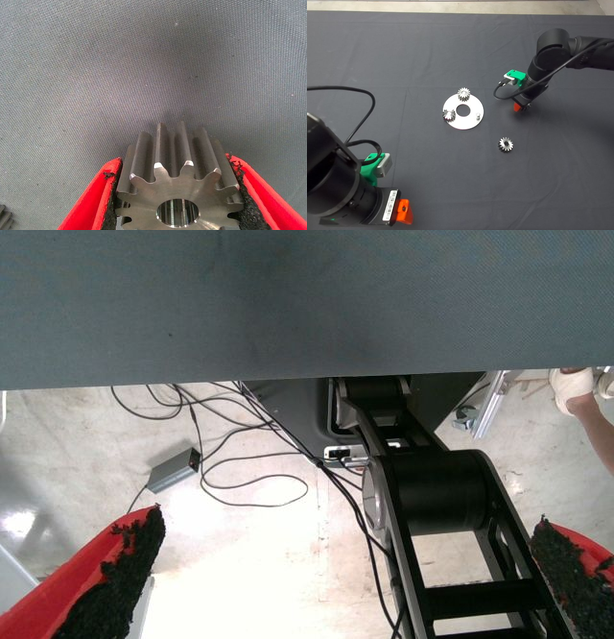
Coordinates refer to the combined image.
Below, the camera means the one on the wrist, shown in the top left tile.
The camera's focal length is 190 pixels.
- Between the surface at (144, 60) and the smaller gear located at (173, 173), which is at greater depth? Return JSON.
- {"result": "surface at (144, 60)"}
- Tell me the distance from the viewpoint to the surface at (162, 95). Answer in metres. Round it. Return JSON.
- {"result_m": 0.10}
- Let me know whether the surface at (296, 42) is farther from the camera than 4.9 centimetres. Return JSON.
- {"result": true}
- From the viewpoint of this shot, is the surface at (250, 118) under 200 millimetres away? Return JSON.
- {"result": true}
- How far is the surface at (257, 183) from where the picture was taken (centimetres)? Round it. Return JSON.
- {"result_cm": 7}
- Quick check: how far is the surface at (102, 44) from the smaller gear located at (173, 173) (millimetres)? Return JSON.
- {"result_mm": 68}
